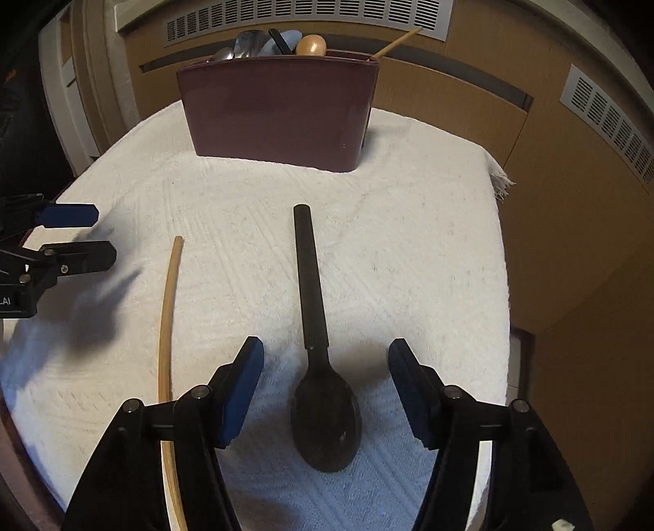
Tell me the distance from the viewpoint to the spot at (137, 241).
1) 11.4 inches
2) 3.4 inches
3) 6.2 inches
3
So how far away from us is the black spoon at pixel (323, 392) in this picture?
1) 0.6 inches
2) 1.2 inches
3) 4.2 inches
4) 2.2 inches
3
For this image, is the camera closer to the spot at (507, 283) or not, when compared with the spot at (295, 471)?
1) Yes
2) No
2
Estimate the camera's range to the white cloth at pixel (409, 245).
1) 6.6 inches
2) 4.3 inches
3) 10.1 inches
1
